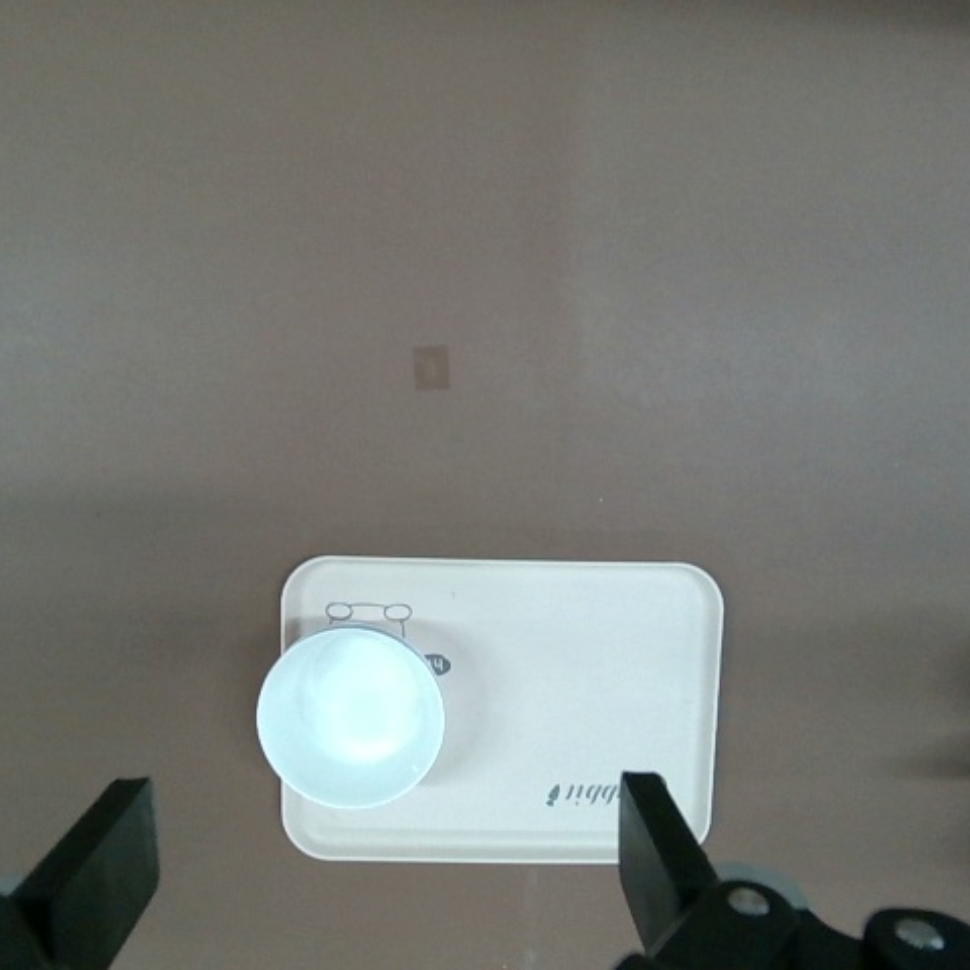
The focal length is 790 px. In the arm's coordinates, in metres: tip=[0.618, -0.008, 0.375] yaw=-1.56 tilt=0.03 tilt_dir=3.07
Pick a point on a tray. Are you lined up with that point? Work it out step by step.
Tray: at (597, 688)
Spot straight below the gripper: (427, 521)
Error right in the picture ≈ 0.118 m
Error up in the picture ≈ -0.121 m
Picture right, in the arm's axes = (cos(yaw), sin(yaw)) = (cos(-1.56), sin(-1.56)) = (0.011, -1.000)
Picture up, in the arm's axes = (-sin(yaw), cos(yaw)) = (1.000, 0.011)
Move = error right · picture right + error up · picture up = 0.118 · (0.011, -1.000) + (-0.121) · (1.000, 0.011) = (-0.120, -0.119) m
Goal = tip + move = (0.618, -0.008) + (-0.120, -0.119) = (0.498, -0.127) m
Distance to move = √((-0.120)² + (-0.119)²) = 0.169 m
Lined up (within 0.02 m)? 0.169 ≥ 0.02, so no
